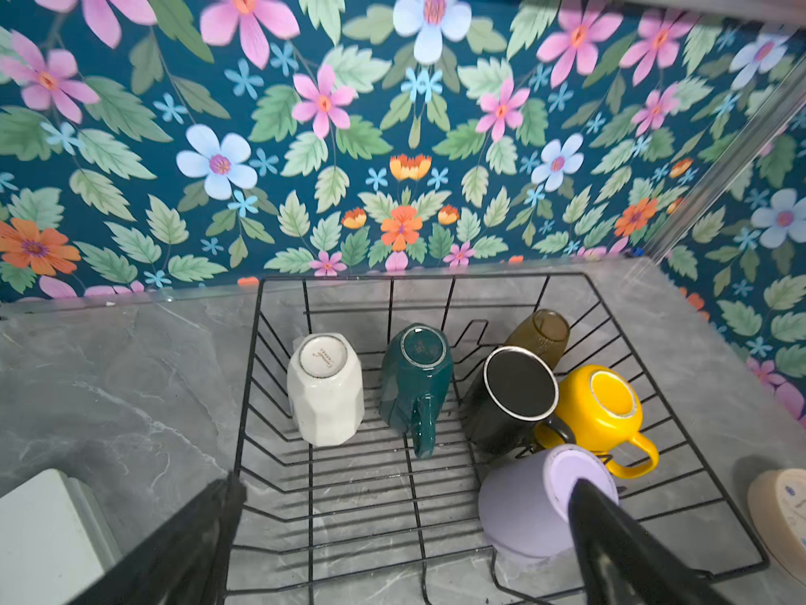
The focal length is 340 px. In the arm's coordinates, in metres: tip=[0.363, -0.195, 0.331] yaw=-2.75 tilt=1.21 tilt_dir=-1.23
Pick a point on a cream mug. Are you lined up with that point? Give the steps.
Cream mug: pixel (325, 389)
Going straight down, the gripper lands at: (353, 600)
Offset right in the image ≈ -0.044 m
Offset up in the image ≈ 0.133 m
Image right, in the arm's axes = (cos(yaw), sin(yaw)) = (cos(-2.75), sin(-2.75)) = (-0.924, -0.382)
Image up, in the arm's axes = (-sin(yaw), cos(yaw)) = (0.382, -0.924)
Move = offset right × image right + offset up × image up = -0.044 × (-0.924, -0.382) + 0.133 × (0.382, -0.924) = (0.091, -0.106) m
New position = tip + move = (0.363, -0.195) + (0.091, -0.106) = (0.454, -0.301) m
Distance to move = √(0.091² + (-0.106)²) = 0.140 m
Lined up (within 0.02 m)? 0.140 ≥ 0.02, so no
